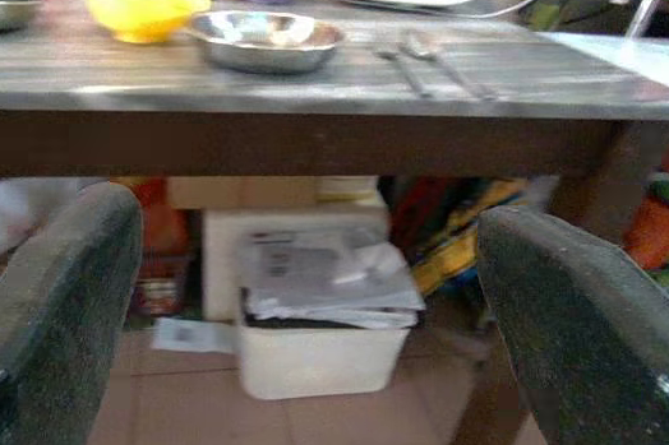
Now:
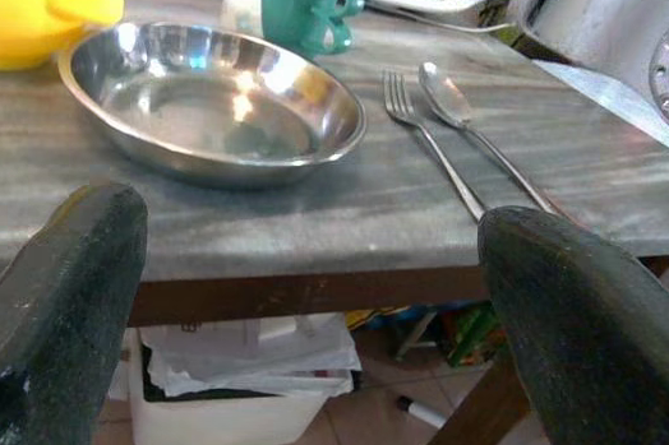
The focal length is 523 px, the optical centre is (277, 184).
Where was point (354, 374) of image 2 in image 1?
[418, 313]
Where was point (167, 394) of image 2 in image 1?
[263, 317]
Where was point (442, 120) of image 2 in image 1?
[414, 55]
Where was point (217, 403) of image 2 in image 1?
[304, 333]
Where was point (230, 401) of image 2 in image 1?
[314, 330]
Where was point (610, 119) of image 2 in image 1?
[581, 57]
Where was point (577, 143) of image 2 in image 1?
[530, 66]
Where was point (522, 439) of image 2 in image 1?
hidden
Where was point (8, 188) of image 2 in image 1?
[156, 76]
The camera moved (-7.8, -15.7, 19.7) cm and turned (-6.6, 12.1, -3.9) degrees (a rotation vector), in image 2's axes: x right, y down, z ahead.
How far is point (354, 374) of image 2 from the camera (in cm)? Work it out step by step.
In image 1: (418, 313)
Lens distortion: small
Corrected for the turn = (418, 313) rotated by (6.6, -12.1, 3.9) degrees = (296, 253)
Shift in y = 253 − 374 = -121 px
Pixels from centre = 253 − 184 = 69 px
Depth = (focal length × move down − pixels from centre × move ahead) / shift = (523 × (-15.7) − 69 × 19.7) / (-121) = (-8211.1 − 1359.3) / (-121) = -9570.4 / (-121) = 79.1 cm
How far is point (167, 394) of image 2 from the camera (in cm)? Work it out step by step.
In image 1: (263, 317)
Lens distortion: small
Corrected for the turn = (263, 317) rotated by (6.6, -12.1, 3.9) degrees = (145, 252)
Shift in y = 252 − 394 = -142 px
Pixels from centre = 252 − 184 = 68 px
Depth = (focal length × move down − pixels from centre × move ahead) / shift = (523 × (-15.7) − 68 × 19.7) / (-142) = (-8211.1 − 1339.6) / (-142) = -9550.7 / (-142) = 67.3 cm
